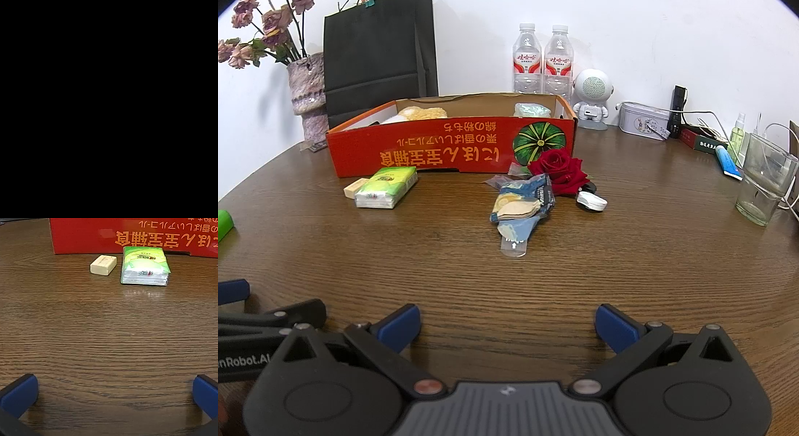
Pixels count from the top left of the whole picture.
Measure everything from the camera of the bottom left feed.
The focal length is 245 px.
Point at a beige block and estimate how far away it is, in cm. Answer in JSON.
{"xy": [103, 264], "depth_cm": 26.9}
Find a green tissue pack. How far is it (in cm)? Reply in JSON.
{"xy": [144, 266], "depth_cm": 25.0}
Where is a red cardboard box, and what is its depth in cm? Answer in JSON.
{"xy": [150, 236], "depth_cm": 30.3}
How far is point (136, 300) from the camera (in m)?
0.23
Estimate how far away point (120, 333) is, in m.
0.20
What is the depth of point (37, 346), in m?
0.18
